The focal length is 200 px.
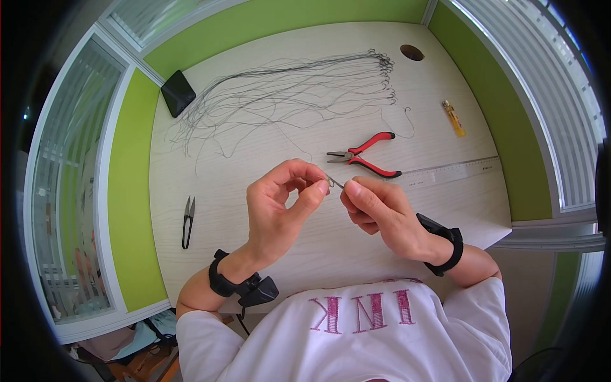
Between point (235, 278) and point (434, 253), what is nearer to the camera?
point (434, 253)

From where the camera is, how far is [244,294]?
23.5cm

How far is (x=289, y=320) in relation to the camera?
0.635ft

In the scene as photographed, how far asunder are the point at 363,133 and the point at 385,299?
0.256 m

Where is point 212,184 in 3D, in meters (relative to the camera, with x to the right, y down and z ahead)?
(-0.186, -0.006, 0.325)

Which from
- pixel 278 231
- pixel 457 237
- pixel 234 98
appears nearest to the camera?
pixel 278 231

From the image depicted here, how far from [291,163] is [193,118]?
322 millimetres

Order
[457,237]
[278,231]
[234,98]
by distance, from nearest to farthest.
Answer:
1. [278,231]
2. [457,237]
3. [234,98]

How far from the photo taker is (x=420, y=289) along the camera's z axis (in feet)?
0.701

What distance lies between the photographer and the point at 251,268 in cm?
19.2

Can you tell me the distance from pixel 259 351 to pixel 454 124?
482mm

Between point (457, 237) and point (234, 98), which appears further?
point (234, 98)

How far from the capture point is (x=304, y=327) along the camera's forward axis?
17.7cm

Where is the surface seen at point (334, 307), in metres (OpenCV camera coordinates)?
(0.024, 0.147, 0.207)

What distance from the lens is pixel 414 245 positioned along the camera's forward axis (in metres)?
0.171

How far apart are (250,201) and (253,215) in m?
0.014

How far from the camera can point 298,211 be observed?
163 millimetres

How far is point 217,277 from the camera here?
209 millimetres

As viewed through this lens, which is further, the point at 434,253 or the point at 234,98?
the point at 234,98

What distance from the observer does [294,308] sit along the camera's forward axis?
214 millimetres

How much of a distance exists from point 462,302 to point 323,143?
33.5cm

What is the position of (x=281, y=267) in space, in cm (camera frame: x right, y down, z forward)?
(-5.4, 13.1, 30.0)

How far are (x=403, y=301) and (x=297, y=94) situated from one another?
1.234ft
